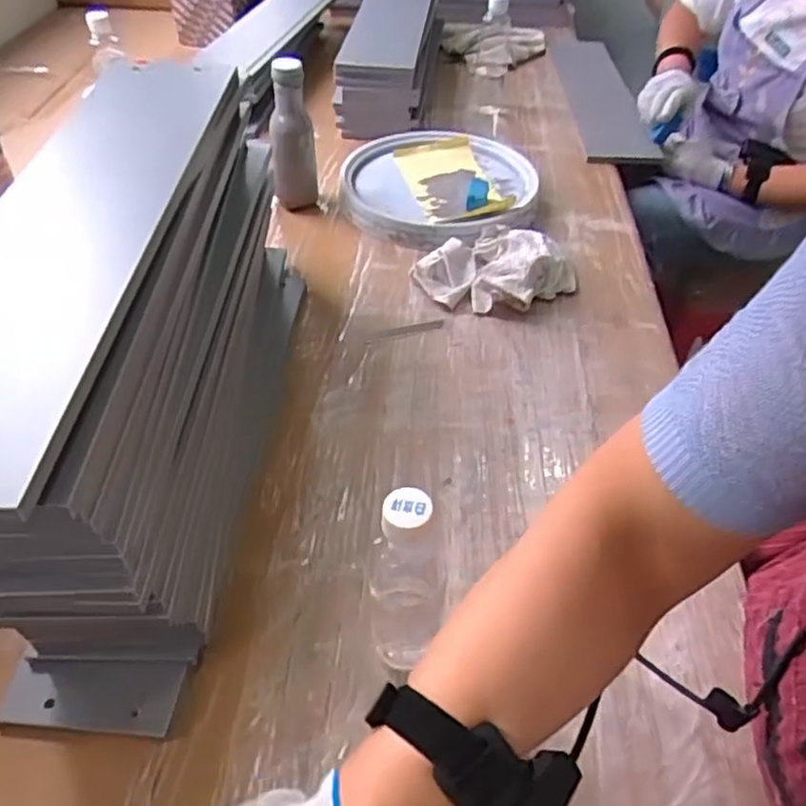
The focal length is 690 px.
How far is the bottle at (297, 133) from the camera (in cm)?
102.1
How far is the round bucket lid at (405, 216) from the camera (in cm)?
109.3
